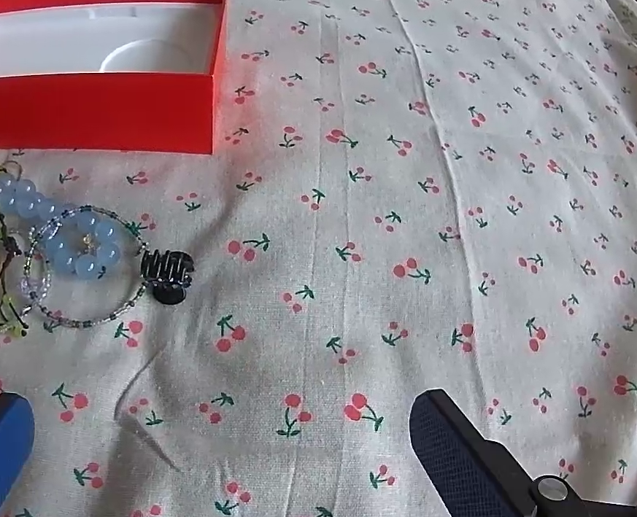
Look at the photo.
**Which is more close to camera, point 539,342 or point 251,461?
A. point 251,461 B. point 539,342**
A.

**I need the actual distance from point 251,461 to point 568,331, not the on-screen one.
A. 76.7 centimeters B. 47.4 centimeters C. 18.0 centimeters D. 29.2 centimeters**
C.

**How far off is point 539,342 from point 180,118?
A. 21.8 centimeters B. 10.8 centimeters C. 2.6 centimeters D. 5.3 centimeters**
A.

